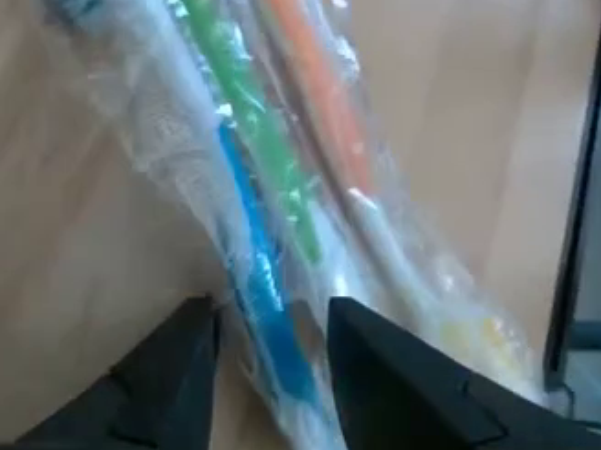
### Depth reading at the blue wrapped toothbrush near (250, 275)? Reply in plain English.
Depth: 10.9 centimeters.

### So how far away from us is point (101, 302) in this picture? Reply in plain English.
Roughly 9.2 centimeters.

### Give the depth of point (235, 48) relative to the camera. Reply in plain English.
It's 11.4 centimeters away.

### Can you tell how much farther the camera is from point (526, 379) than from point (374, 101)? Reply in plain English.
That's about 2.5 centimeters.

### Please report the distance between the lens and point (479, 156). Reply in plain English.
18.1 centimeters or so.

